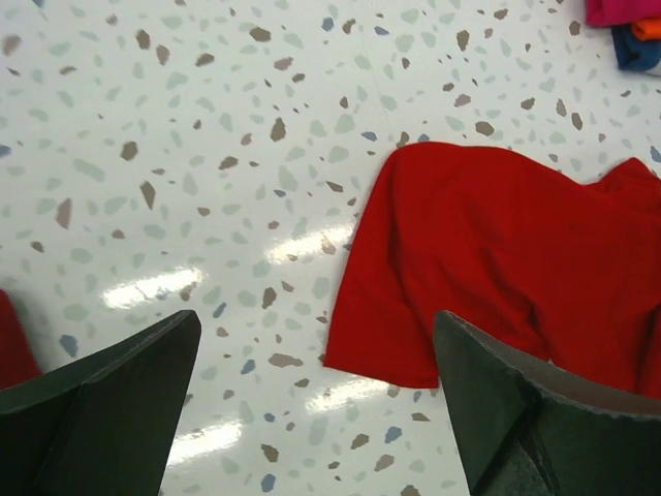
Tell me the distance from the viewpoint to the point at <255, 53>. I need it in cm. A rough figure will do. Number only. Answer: 40
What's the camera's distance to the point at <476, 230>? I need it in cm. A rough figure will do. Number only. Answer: 38
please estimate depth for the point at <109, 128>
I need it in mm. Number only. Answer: 372
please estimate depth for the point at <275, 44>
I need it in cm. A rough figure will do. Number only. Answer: 40
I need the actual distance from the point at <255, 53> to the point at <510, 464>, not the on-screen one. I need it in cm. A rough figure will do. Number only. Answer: 42
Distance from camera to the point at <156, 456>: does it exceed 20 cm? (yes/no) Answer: No.
